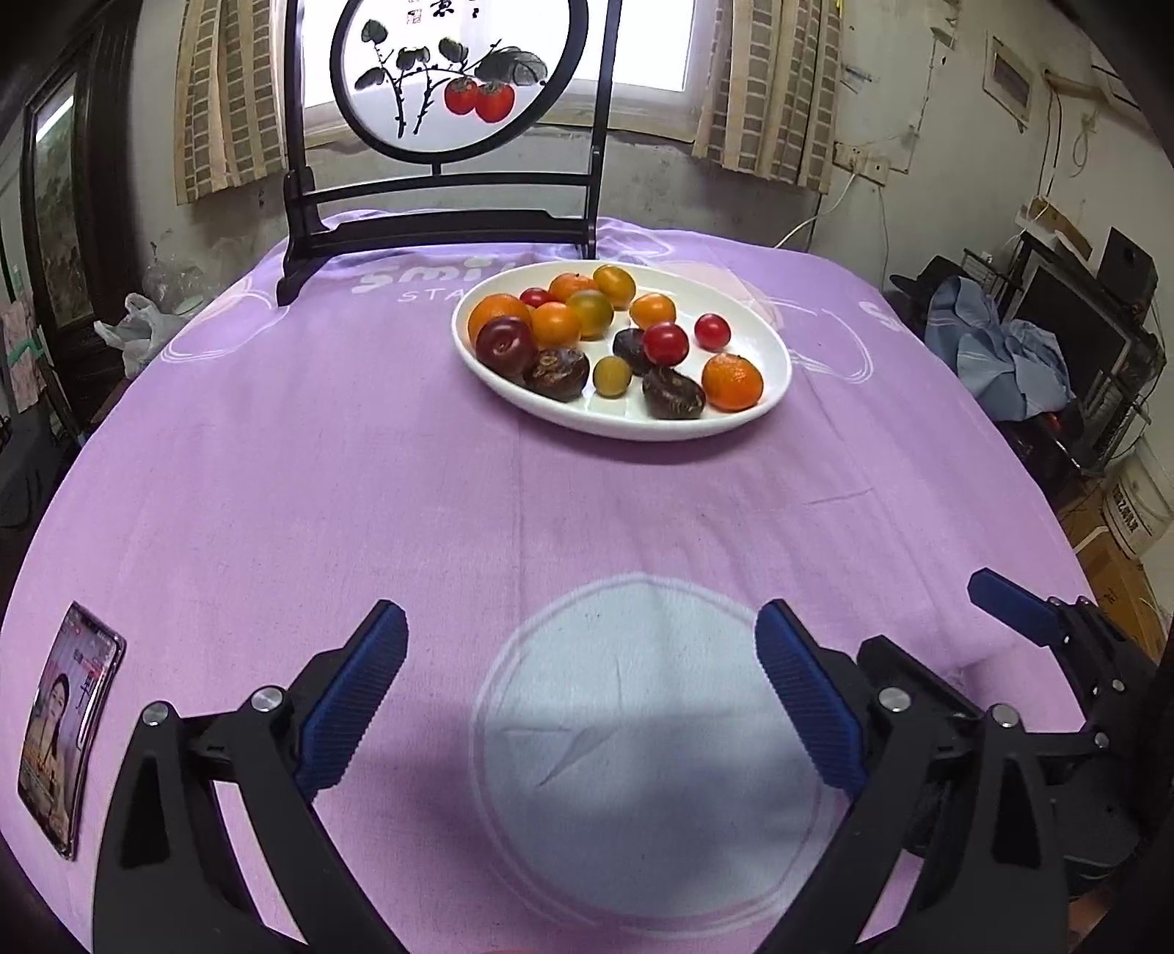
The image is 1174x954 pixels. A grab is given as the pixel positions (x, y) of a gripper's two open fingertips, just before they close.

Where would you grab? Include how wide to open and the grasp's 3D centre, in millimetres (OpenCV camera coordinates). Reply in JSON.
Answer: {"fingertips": [[675, 333], [743, 341]], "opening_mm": 62, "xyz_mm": [108, -121, 349]}

